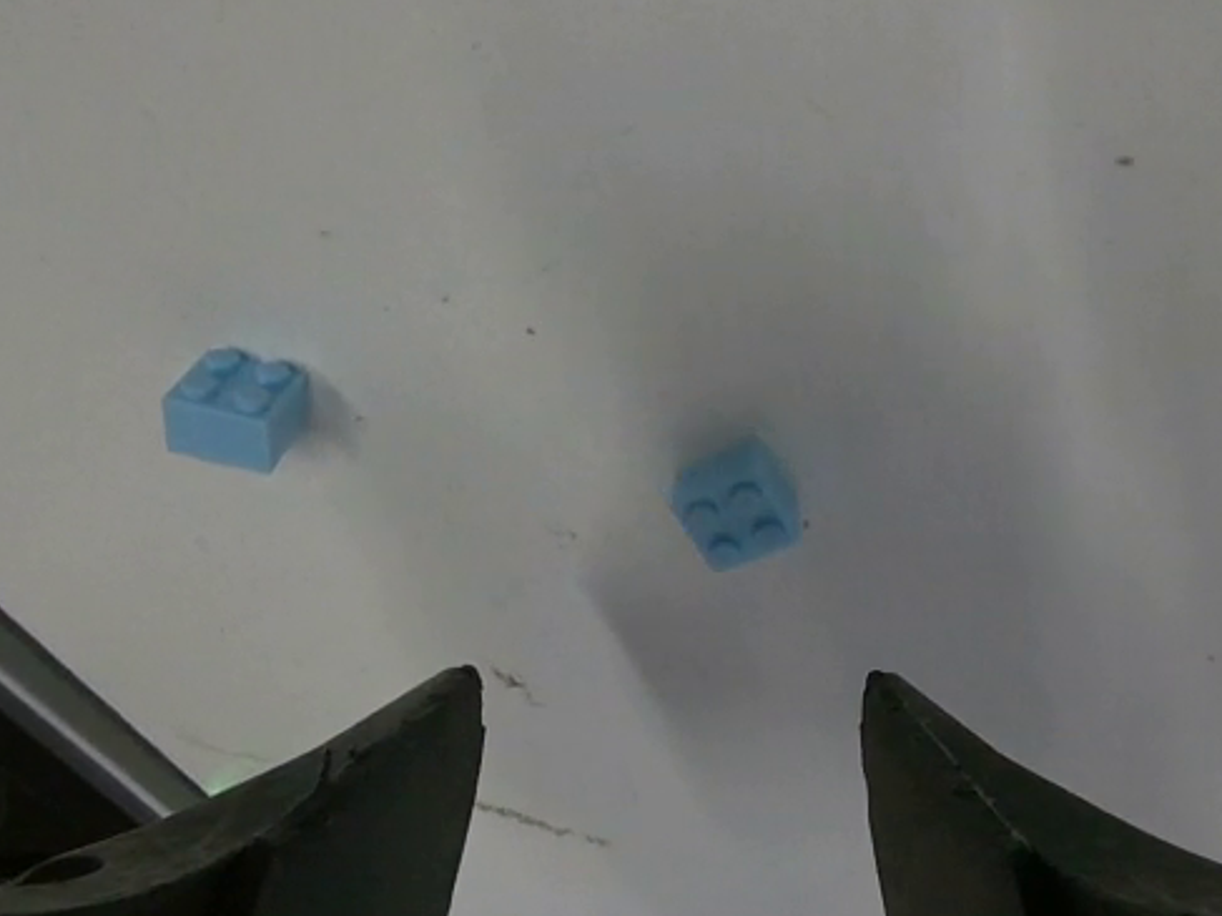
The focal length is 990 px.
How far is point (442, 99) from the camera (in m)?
0.131
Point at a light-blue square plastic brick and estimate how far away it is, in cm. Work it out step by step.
Position in the image: (239, 407)
Edges: (171, 391), (304, 426)
Size in the image = sqrt((304 - 171)**2 + (426 - 391)**2) = 138 px
Actual size ~ 2.0 cm
Distance = focal length * actual size / size in the image = 990 * 2.0 / 138 = 14.3 cm
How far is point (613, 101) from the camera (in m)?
0.130
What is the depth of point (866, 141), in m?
0.131
